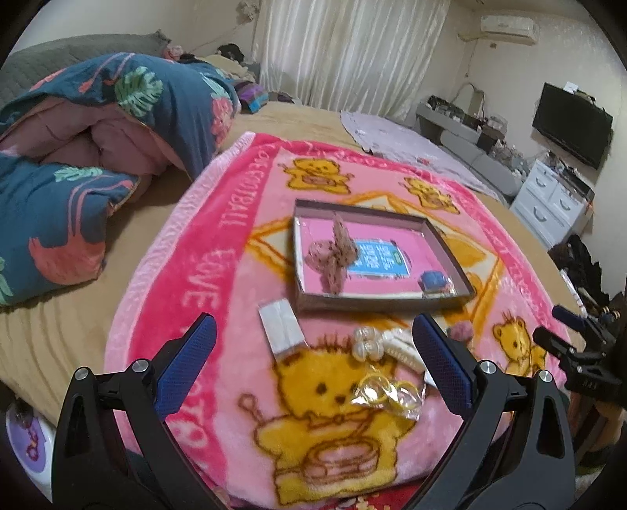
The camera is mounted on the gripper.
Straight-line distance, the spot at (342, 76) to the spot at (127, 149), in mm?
about 2657 millimeters
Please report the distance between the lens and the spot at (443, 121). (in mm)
about 2128 millimeters
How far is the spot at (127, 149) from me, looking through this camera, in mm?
about 360 millimeters
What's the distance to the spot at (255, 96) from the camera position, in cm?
about 115.0 centimeters
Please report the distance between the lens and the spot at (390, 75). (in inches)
about 87.0 inches
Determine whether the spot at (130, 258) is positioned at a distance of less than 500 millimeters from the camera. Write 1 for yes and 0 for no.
1
